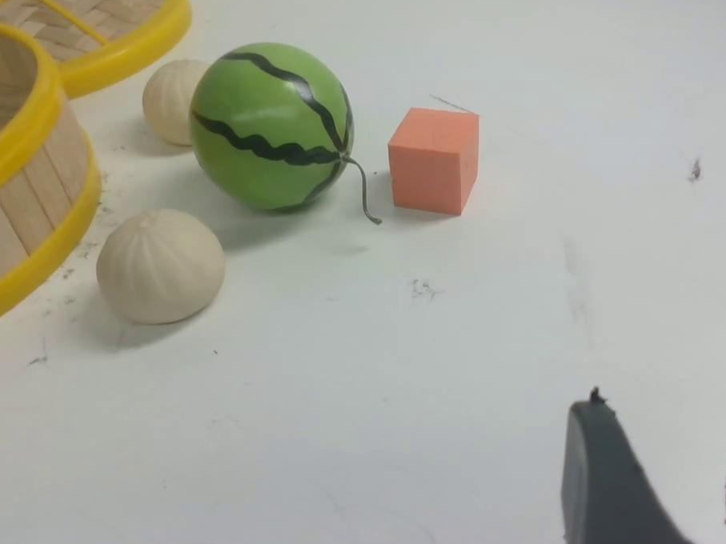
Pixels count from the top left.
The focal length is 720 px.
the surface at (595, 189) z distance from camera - 34.6 centimeters.
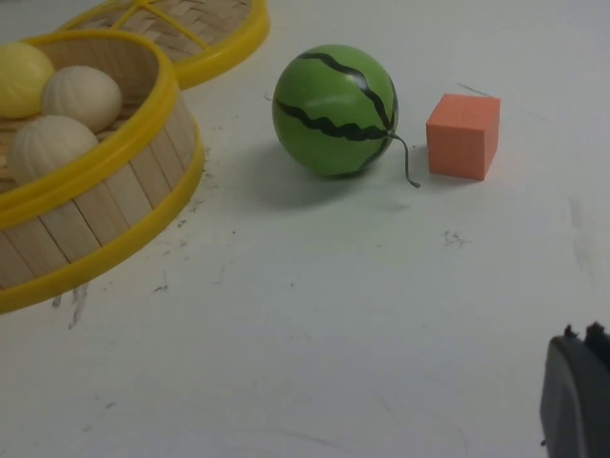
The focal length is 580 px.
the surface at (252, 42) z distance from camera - 52.2 centimeters.
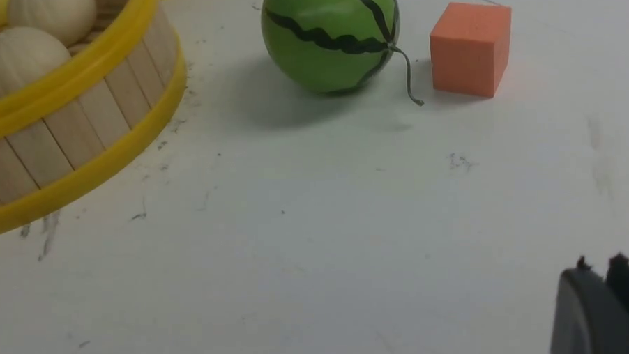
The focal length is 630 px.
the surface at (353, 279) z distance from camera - 27.3 centimeters.
